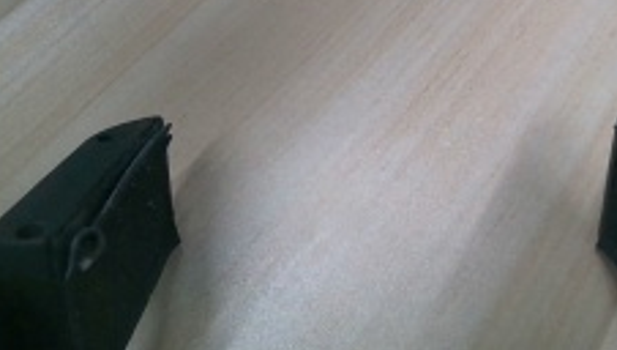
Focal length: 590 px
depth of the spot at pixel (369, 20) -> 12.4 cm.
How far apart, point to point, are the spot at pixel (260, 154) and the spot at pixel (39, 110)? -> 4.5 cm.
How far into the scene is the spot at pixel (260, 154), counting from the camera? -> 11.3 cm.
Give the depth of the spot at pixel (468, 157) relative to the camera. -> 11.1 cm.
